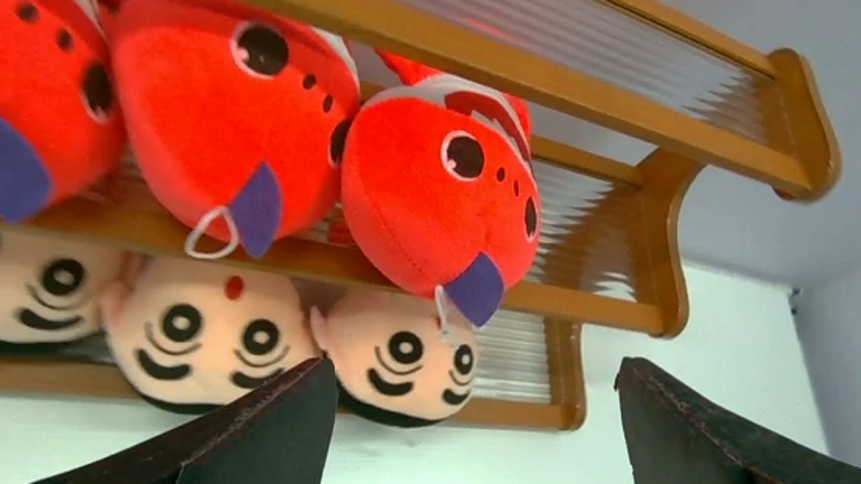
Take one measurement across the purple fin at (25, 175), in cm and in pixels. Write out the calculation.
Real size ≈ 3.0 cm
Opposite edges: (25, 139), (25, 220)
Apparent size = 220 − 139 = 81 px
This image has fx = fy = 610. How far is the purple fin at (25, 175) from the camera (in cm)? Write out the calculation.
Distance = focal length × real size ÷ apparent size = 610 × 3.0 ÷ 81 = 22.6 cm
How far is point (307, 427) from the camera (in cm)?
12.8
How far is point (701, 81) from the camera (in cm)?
34.8
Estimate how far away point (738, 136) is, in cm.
33.8
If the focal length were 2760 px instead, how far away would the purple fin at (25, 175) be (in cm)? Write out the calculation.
Distance = focal length × real size ÷ apparent size = 2760 × 3.0 ÷ 81 = 102.2 cm
